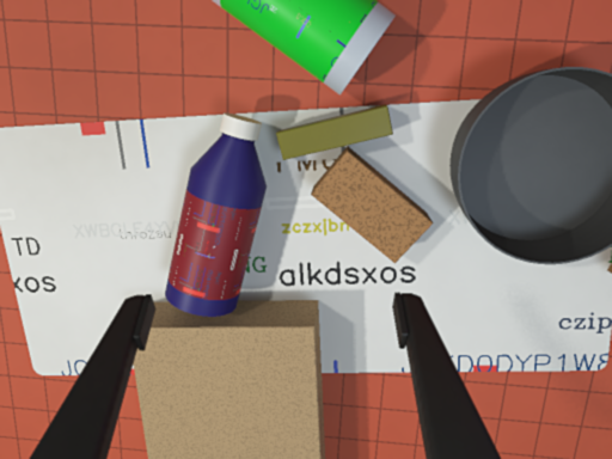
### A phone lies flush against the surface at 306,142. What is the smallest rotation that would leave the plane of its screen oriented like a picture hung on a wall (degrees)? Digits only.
90

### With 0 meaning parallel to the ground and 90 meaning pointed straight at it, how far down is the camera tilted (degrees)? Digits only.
73

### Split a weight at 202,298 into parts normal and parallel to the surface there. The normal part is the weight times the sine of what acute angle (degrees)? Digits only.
78

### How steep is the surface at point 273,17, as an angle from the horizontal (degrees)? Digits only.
33

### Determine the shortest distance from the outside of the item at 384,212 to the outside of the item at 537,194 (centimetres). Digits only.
2.3

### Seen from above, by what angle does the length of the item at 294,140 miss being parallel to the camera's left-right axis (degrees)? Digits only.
14

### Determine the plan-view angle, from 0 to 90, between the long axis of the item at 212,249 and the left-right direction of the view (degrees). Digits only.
75

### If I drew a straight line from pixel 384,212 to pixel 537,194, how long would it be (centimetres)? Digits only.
12.7

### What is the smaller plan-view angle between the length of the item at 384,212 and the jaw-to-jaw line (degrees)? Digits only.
40

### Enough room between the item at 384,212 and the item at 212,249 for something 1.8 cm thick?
Yes

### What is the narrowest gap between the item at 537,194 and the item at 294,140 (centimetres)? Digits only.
4.7

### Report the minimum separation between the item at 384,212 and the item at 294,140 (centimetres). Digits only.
0.3

